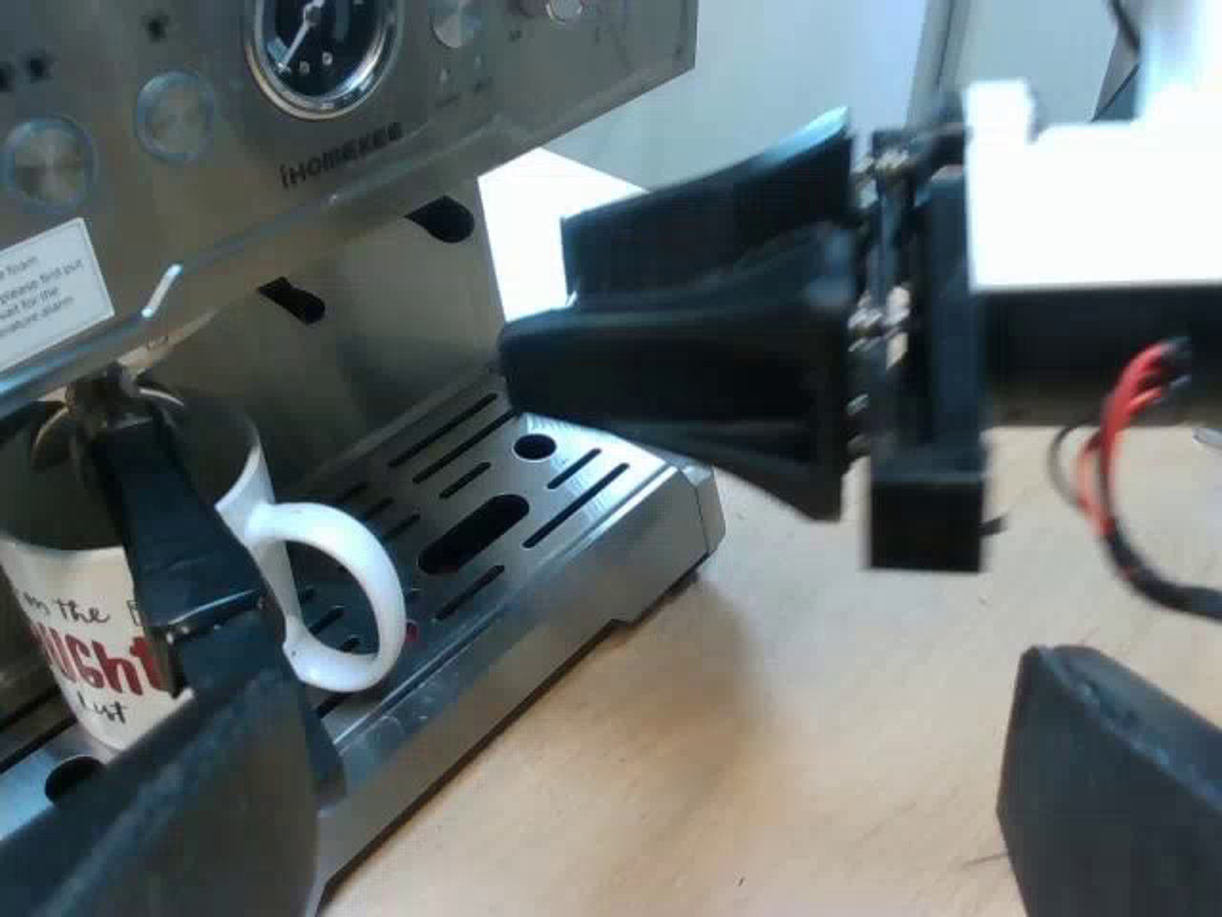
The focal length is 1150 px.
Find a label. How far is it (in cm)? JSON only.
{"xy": [52, 287], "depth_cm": 24.1}
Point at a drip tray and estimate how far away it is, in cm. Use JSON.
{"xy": [537, 533], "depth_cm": 46.7}
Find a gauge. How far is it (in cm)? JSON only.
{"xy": [319, 52], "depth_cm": 27.2}
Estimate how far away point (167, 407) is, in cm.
29.7
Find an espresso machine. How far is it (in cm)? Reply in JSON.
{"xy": [243, 218], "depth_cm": 27.2}
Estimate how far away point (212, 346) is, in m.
0.414
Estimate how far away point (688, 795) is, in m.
0.442
